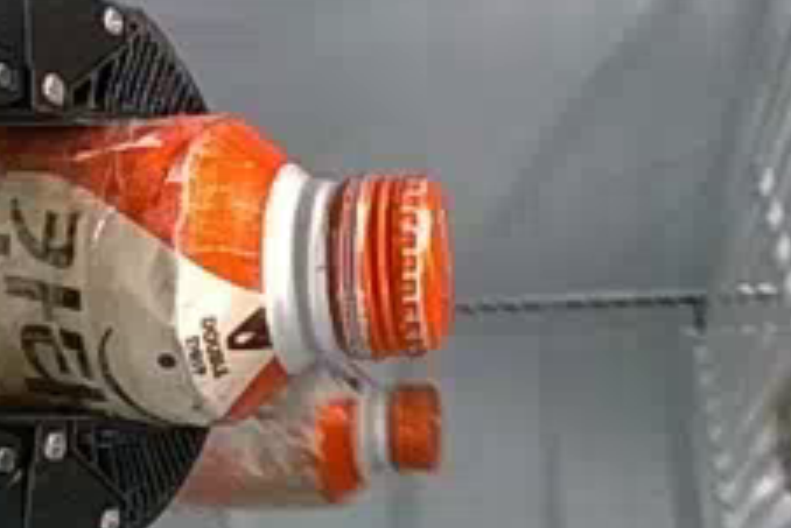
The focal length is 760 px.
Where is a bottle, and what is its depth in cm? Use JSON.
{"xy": [117, 270], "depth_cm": 14.0}
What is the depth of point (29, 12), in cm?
13.0
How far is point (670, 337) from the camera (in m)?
0.502
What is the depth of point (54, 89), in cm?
13.6
